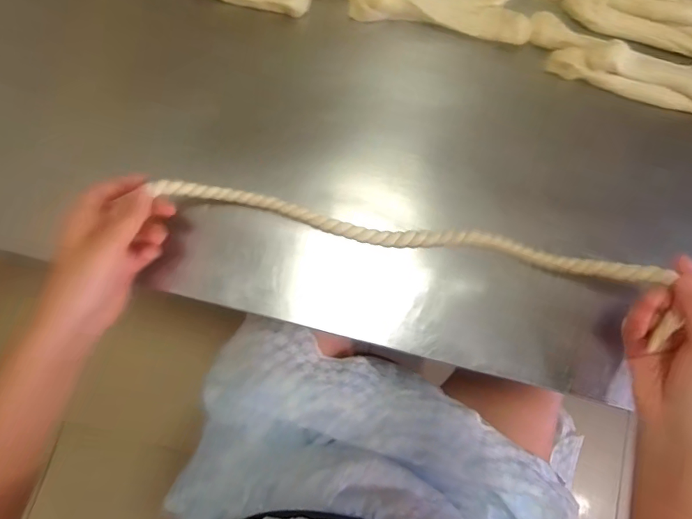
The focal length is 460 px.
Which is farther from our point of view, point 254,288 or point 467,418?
point 467,418

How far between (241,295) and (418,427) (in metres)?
0.264

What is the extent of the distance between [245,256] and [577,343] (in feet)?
1.054

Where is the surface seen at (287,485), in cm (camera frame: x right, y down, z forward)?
(-5.9, 23.0, 47.5)

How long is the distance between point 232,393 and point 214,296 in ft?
0.480

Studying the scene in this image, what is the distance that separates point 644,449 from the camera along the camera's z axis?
0.353m

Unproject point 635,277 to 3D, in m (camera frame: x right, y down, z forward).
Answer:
(0.242, 0.016, 0.377)

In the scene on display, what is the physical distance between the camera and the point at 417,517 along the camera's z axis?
443mm

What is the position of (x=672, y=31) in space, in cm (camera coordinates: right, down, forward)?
(34.4, -23.9, 47.1)

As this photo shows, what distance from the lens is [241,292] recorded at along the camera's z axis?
1.433 feet

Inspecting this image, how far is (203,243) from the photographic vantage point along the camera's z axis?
456mm

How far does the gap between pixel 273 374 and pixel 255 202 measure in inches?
8.02

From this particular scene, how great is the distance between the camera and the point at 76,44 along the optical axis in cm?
121.3

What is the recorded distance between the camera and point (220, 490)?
0.515 m

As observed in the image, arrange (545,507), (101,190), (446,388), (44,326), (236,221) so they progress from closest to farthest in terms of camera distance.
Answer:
(44,326) < (101,190) < (236,221) < (545,507) < (446,388)

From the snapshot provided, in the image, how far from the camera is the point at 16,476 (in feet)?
1.205

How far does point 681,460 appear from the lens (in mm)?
327

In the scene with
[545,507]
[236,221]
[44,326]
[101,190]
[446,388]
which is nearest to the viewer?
[44,326]

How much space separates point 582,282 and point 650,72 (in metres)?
0.231

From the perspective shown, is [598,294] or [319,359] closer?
[598,294]

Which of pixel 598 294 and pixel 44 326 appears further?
pixel 598 294

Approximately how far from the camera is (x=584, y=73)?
46.6 cm

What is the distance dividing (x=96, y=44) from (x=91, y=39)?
0.073ft
